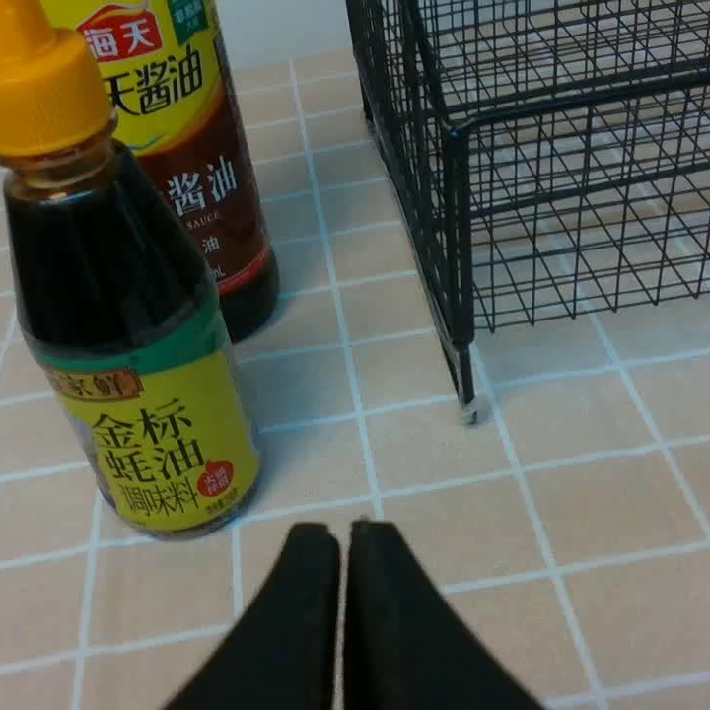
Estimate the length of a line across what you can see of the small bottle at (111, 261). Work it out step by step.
Real size: about 4.8 cm
Endpoints: (15, 285), (193, 241)
Apparent size = sqrt((193 - 15)^2 + (285 - 241)^2) = 183 px
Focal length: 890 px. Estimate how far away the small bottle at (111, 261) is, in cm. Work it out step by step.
Distance = focal length * real size / apparent size = 890 * 4.8 / 183 = 23.3 cm
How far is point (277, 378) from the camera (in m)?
0.351
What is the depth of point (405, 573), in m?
0.099
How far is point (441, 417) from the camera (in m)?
0.325
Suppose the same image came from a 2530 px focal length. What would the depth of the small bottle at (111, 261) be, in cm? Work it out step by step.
Distance = focal length * real size / apparent size = 2530 * 4.8 / 183 = 66.4 cm
